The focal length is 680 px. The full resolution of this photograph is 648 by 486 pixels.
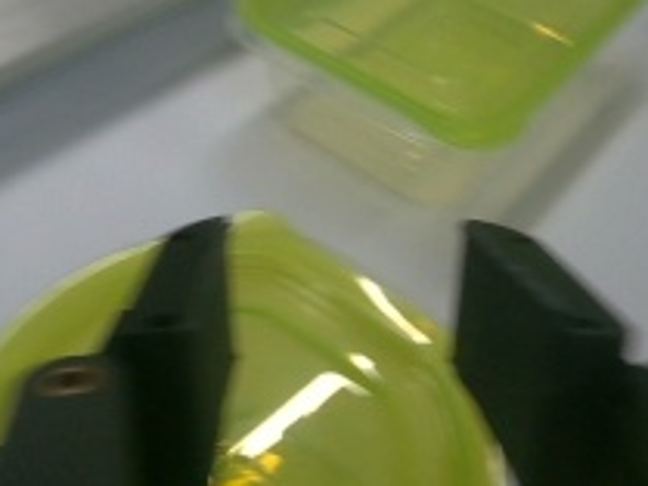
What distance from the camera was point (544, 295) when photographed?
0.282 feet

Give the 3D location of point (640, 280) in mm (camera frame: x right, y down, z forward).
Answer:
(107, 13, 232)

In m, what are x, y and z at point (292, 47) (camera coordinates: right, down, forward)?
(-0.010, -0.063, 0.223)

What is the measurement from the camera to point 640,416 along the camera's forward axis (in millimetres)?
73

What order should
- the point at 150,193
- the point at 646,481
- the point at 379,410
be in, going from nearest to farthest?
the point at 646,481 → the point at 379,410 → the point at 150,193

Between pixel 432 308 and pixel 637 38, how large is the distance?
184 millimetres

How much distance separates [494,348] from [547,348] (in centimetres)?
1.5

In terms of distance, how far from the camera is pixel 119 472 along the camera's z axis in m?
0.060

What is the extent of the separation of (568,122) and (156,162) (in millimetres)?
165

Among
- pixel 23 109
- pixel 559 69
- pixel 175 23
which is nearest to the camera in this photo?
pixel 559 69

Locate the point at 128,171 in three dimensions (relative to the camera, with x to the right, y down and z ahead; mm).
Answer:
(-73, -26, 251)

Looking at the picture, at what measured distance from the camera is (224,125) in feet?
0.882

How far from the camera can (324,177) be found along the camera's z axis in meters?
0.254

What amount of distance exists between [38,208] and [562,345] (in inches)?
8.13

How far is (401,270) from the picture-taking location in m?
0.228

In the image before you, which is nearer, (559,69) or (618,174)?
(559,69)

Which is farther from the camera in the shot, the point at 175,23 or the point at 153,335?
the point at 175,23

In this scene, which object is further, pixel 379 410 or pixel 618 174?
pixel 618 174

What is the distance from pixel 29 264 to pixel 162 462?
16.3 centimetres

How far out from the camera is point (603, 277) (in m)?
0.232

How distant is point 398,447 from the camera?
17.8cm

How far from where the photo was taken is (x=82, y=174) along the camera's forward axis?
0.816 feet

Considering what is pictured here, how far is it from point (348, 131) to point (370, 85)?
58mm
